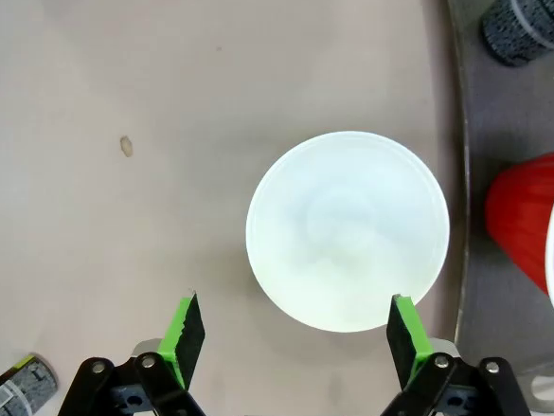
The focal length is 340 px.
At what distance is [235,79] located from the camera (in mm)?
224

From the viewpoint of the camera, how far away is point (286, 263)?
0.187 metres

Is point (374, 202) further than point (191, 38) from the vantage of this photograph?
No

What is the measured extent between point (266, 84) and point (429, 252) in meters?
0.149

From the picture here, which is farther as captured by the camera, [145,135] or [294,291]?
[145,135]

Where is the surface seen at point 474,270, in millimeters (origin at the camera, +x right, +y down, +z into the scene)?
(143, 45, 218)

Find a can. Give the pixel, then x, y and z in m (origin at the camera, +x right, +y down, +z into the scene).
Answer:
(531,8), at (0.135, -0.108, 0.124)

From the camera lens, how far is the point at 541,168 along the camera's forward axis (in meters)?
0.141

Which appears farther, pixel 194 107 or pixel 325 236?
pixel 194 107

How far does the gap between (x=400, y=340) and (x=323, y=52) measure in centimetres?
18.5

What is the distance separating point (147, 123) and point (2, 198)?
183 mm

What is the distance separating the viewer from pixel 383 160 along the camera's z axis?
17.2 centimetres

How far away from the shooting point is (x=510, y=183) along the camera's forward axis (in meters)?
0.173

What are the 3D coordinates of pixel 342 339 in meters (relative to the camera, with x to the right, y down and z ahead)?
(0.048, 0.098, 0.240)

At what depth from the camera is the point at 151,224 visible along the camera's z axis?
24.4cm

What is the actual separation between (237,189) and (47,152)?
0.571 ft

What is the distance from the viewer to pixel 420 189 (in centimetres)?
17.2

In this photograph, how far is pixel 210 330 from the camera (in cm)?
25.1
